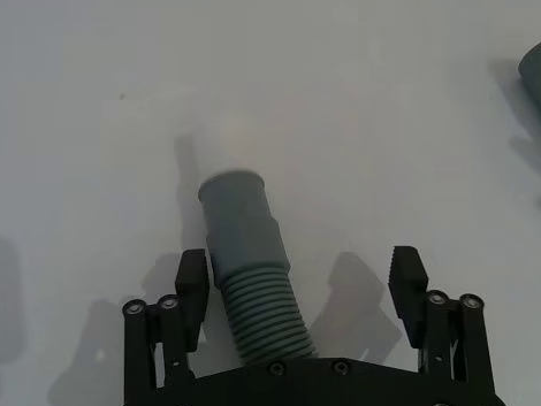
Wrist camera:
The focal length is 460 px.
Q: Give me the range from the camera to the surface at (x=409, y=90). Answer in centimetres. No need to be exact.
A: 23 centimetres
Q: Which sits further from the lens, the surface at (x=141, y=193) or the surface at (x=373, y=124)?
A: the surface at (x=373, y=124)
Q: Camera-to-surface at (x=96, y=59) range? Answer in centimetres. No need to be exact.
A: 21 centimetres
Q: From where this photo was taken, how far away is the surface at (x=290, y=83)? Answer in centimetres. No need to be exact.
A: 22 centimetres
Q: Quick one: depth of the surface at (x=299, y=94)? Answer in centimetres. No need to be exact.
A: 22 centimetres
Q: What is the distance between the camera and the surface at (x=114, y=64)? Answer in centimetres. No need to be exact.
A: 21 centimetres
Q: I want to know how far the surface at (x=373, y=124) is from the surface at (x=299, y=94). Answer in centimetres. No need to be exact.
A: 4 centimetres
